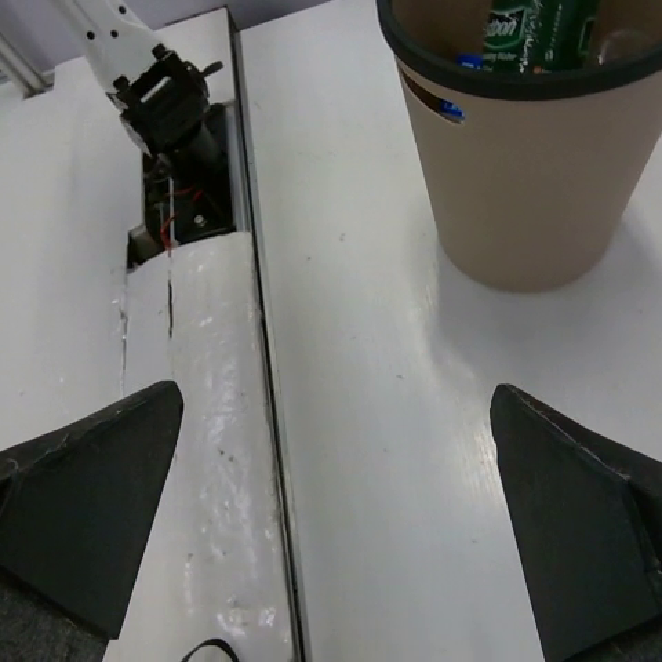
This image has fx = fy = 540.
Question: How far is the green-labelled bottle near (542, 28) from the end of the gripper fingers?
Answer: It measures 28 cm.

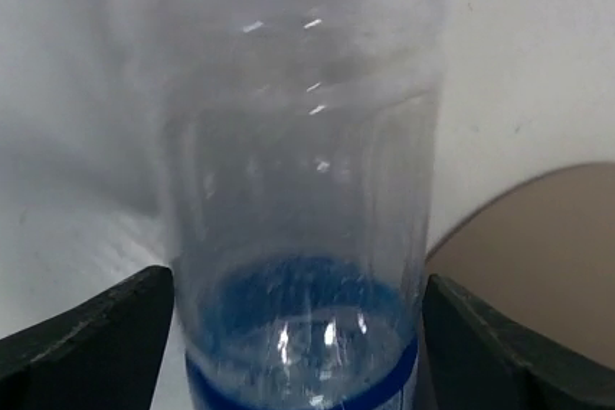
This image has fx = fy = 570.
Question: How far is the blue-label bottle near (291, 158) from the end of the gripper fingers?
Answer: It measures 4 cm.

